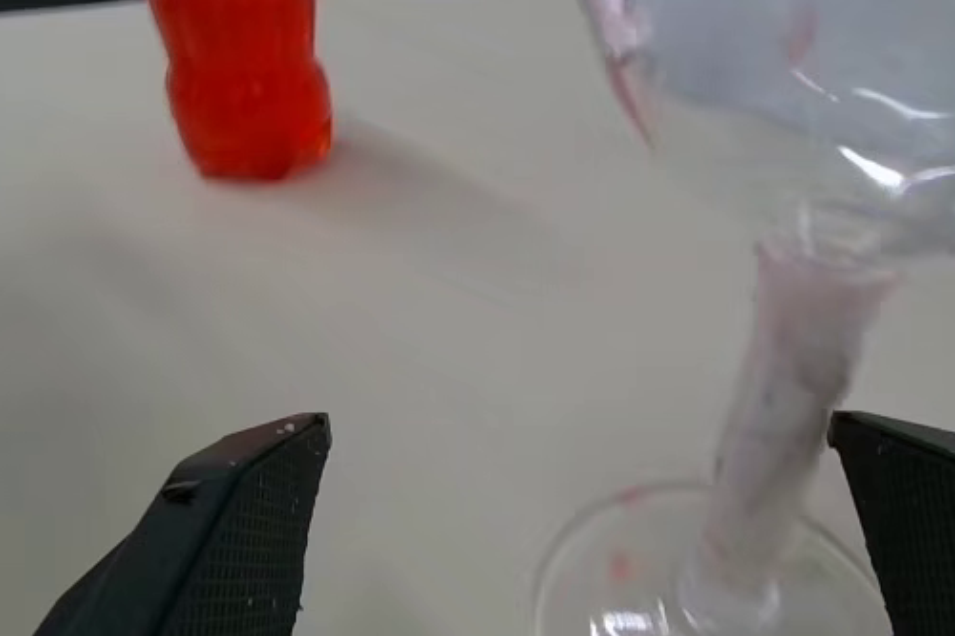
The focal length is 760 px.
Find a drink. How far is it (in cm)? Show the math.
Pixel: (249, 48)
Edge pixels: (165, 48), (315, 27)
Span in the image = sqrt((315 - 165)**2 + (48 - 27)**2) = 151 px
Real span ~ 5.4 cm
Distance from the camera = focal length * real span / span in the image = 760 * 5.4 / 151 = 27.2 cm
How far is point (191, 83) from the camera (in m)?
0.27
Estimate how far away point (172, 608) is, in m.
0.06
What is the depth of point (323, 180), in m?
0.30
